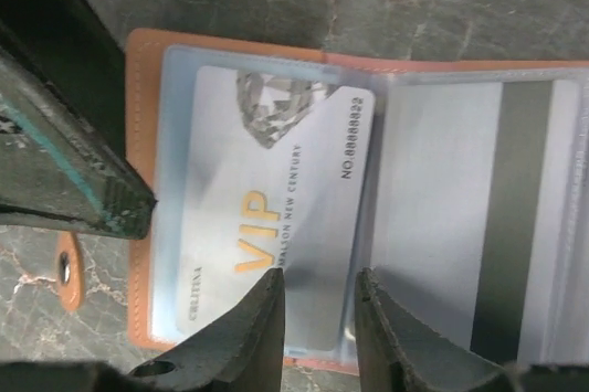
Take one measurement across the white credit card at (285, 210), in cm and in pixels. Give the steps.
Real size ≈ 5.4 cm
Opposite edges: (185, 199), (356, 219)
Apparent size = √((356 − 185)² + (219 − 199)²) = 172 px
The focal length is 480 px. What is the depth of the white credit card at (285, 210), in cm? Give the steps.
Distance = focal length × real size / apparent size = 480 × 5.4 / 172 = 15.1 cm
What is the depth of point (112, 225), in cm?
11.6
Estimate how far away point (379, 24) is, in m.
0.156
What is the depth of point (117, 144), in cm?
15.3
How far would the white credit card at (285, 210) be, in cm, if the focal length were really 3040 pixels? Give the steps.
Distance = focal length × real size / apparent size = 3040 × 5.4 / 172 = 95.4 cm
